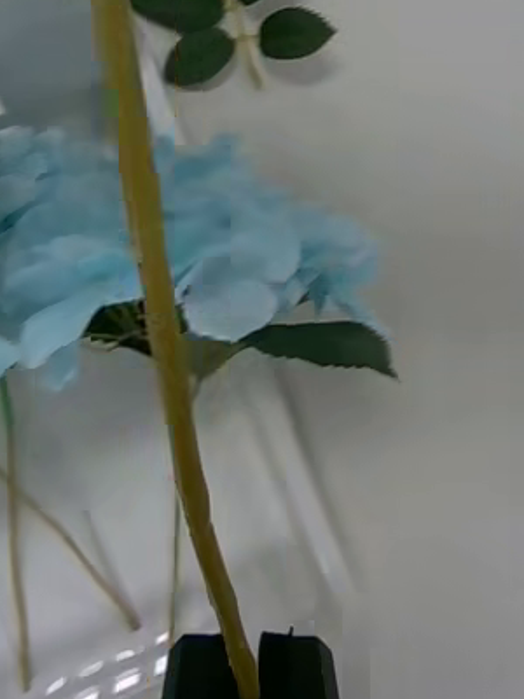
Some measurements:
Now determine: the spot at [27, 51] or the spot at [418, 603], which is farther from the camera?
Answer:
The spot at [418, 603]
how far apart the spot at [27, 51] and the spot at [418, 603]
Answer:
37.6cm
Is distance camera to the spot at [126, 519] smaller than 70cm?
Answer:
Yes
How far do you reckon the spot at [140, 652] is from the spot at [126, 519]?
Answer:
7.5cm
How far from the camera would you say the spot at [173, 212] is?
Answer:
24.9cm
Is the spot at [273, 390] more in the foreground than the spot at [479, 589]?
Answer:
Yes
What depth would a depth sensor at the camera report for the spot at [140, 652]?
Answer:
38.6cm
